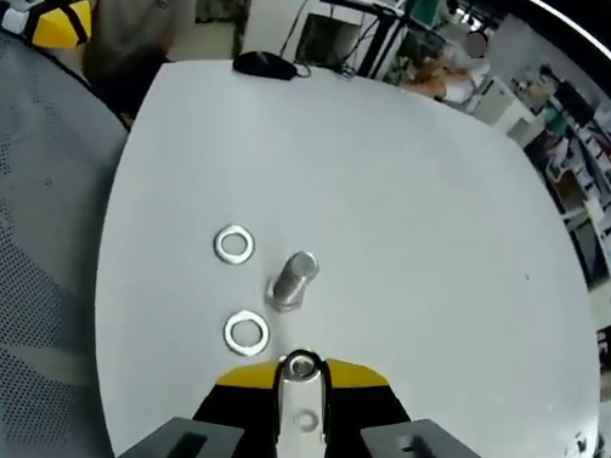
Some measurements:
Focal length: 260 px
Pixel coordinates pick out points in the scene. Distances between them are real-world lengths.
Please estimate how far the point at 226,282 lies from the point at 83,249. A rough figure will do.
~158 mm.
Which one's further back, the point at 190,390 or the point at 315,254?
The point at 315,254.
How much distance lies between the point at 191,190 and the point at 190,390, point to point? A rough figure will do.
~184 mm.
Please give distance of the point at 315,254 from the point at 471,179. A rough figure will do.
~371 mm.
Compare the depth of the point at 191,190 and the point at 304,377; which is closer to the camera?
The point at 304,377.
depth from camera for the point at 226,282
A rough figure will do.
~201 mm.
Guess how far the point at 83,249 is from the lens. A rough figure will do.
~184 mm.
